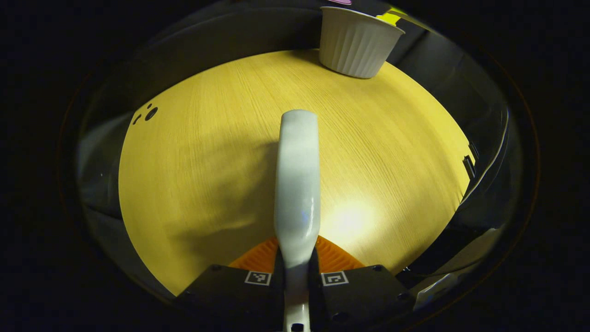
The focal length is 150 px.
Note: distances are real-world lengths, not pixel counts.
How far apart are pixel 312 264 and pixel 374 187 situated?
163 mm

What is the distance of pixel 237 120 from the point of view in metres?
0.23

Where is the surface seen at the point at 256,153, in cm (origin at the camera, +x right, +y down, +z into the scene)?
(-5.6, -2.6, 21.0)

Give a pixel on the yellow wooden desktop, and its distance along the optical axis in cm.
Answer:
(193, 175), 19.6 cm

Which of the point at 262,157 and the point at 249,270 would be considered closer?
the point at 249,270

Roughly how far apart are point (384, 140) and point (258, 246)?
263 millimetres

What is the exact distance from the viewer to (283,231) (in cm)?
9.3

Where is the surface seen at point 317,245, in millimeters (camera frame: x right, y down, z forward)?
(19, 74, 110)

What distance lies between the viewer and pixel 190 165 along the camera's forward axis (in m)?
0.20

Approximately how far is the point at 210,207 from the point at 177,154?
0.439 feet

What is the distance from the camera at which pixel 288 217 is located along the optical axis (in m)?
0.10

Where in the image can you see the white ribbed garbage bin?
(354,44)

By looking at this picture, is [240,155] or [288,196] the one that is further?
[240,155]

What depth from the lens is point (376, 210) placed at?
187mm

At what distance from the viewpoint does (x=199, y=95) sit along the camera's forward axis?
26.2cm

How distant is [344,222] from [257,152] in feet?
0.55

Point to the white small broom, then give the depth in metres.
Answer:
[297, 184], 0.101 metres

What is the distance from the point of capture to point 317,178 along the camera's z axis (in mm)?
107

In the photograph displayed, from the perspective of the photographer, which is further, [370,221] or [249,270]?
[370,221]

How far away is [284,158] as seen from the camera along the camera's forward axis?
108 mm
